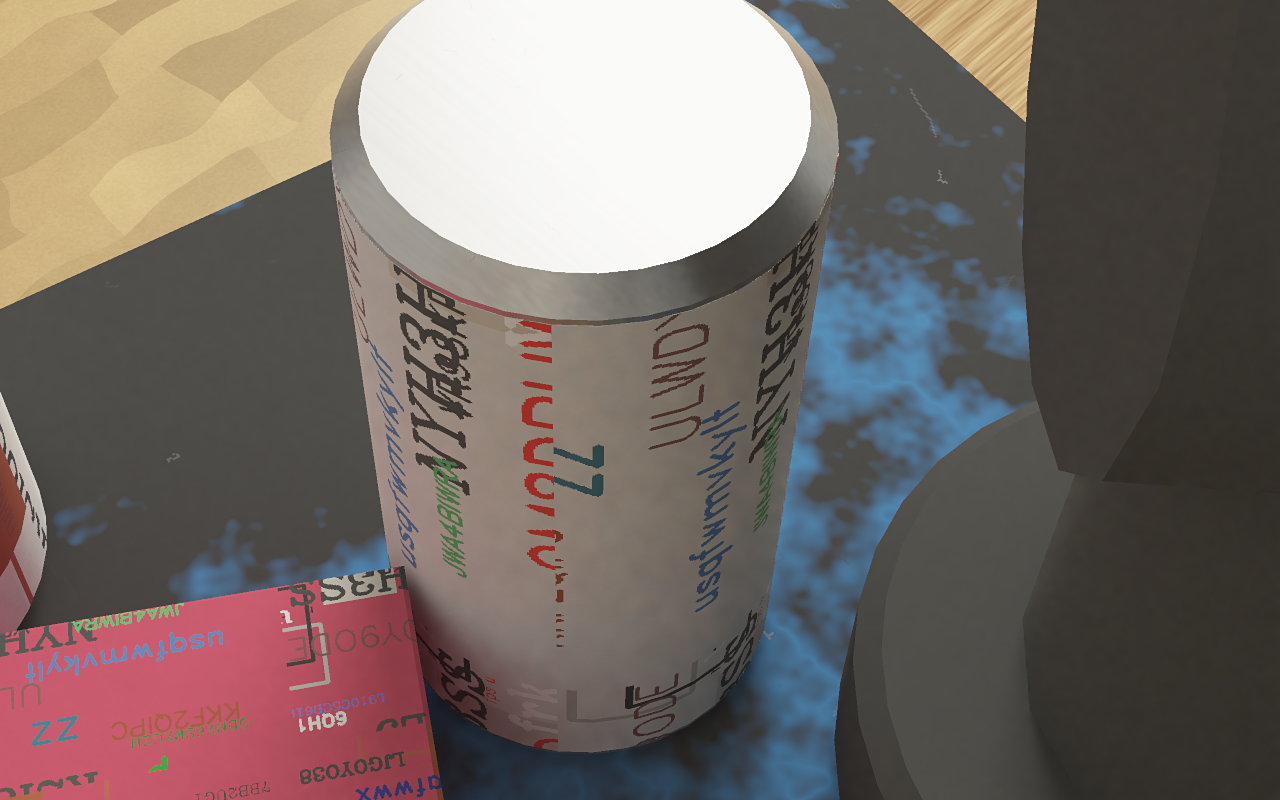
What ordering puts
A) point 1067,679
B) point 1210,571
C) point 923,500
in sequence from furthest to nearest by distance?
1. point 923,500
2. point 1067,679
3. point 1210,571

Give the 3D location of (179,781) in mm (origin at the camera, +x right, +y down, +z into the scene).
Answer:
(-66, 55, 274)

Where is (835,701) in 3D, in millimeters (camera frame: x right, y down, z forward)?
(34, 52, 330)

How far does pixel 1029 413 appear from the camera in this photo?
326mm

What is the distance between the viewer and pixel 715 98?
24.5 centimetres

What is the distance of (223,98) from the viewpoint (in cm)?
41.6

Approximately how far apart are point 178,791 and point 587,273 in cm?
10.4

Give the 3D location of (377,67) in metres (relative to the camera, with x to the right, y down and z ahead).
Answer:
(-0.034, -0.043, 0.247)

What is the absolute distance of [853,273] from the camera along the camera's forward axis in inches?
15.35

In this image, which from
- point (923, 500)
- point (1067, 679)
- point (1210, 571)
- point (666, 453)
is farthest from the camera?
point (923, 500)

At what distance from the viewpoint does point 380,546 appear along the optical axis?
0.35m

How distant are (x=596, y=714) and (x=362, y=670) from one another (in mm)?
42

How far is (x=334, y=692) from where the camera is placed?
0.28m

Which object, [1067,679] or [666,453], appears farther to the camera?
[1067,679]

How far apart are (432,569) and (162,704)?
0.04 meters

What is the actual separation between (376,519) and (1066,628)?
0.445 ft

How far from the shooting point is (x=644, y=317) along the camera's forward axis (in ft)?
0.75

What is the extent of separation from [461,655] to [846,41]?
193 millimetres

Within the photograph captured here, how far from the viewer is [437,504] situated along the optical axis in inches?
10.68

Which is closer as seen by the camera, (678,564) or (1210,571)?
(1210,571)

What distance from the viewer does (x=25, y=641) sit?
11.32 inches

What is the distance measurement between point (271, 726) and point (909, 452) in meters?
0.14
